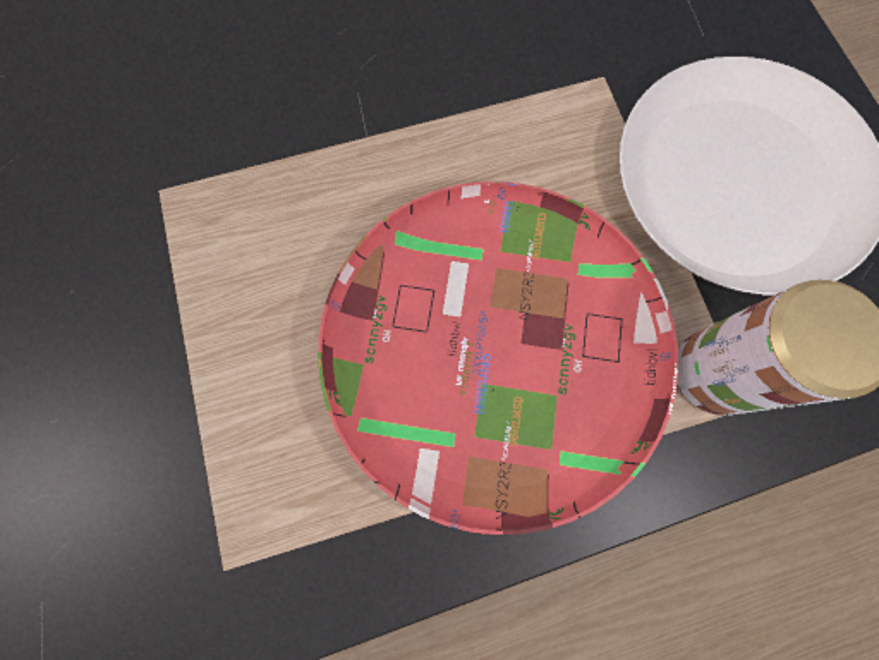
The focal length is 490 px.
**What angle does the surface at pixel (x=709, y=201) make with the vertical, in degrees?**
90°.

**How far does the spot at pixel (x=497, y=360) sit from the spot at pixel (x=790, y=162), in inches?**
12in.

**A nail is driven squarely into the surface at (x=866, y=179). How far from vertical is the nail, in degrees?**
48°.

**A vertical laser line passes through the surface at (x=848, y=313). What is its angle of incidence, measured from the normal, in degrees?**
0°.

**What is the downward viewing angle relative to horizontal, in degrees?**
76°.

